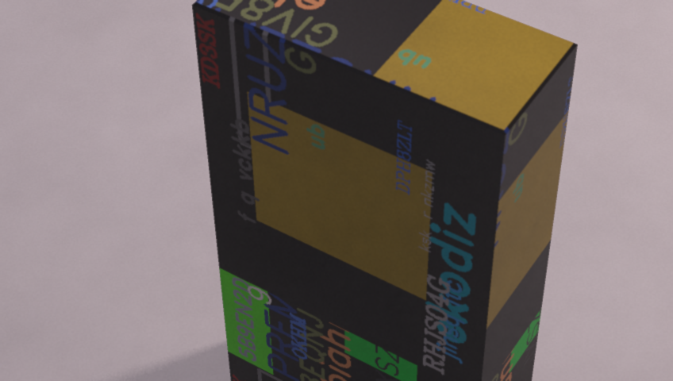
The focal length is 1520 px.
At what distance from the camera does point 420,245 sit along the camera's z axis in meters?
0.40

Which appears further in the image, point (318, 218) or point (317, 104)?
point (318, 218)

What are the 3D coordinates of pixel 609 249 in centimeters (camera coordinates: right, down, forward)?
(9.9, 2.2, 55.2)

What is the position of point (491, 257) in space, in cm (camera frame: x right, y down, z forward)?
(3.9, 1.7, 38.6)

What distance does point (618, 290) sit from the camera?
53.9cm

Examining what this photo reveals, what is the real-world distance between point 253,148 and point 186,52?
0.22 meters

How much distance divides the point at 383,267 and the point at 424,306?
1.6 centimetres

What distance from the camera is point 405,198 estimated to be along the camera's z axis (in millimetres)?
390

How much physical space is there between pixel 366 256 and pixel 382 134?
0.05 metres

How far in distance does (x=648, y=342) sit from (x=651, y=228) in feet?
0.18

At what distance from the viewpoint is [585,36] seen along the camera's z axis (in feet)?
2.08

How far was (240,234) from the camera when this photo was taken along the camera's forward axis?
0.44 m

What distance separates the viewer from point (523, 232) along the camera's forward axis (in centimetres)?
40.1

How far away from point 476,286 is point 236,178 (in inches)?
3.03

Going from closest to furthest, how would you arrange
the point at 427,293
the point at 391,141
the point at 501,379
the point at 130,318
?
the point at 391,141 < the point at 427,293 < the point at 501,379 < the point at 130,318

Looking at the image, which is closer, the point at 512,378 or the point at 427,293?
the point at 427,293

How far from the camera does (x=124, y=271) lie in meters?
0.55

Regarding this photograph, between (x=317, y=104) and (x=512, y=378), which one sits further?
(x=512, y=378)

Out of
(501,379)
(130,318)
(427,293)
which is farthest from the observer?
(130,318)

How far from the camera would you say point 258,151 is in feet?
1.35

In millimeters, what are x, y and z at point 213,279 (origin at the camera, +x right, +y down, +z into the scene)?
(-44, 32, 545)

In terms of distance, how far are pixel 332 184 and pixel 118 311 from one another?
0.16 m

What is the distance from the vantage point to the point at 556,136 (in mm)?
392
